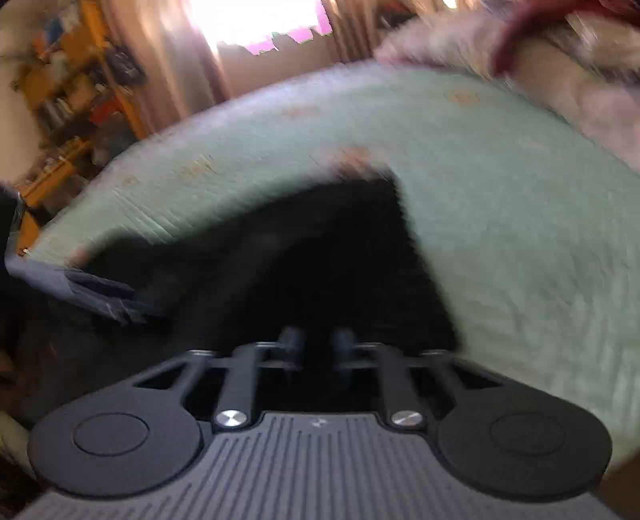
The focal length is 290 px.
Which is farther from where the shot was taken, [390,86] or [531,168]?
[390,86]

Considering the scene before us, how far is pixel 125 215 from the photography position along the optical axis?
525 mm

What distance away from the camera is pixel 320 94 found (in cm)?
83.9

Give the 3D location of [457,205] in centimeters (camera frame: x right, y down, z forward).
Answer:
(12.4, -4.9, 25.1)

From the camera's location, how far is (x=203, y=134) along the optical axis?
0.901 metres

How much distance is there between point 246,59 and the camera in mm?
2052

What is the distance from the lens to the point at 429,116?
1.473ft

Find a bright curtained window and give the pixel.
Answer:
(256,28)

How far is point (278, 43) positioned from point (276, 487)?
269.8 centimetres

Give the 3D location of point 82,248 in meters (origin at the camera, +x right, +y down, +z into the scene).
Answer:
(-0.501, -0.022, 0.481)

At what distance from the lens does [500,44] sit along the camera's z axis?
1.415 feet

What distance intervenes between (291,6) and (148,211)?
241.3 centimetres

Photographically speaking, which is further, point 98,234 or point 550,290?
point 98,234

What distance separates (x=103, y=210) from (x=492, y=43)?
3.403 feet

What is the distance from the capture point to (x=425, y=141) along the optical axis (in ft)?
1.215

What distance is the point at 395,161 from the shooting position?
13.59 inches

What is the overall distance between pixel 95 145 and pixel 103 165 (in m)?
0.208

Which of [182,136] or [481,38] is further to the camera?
[182,136]
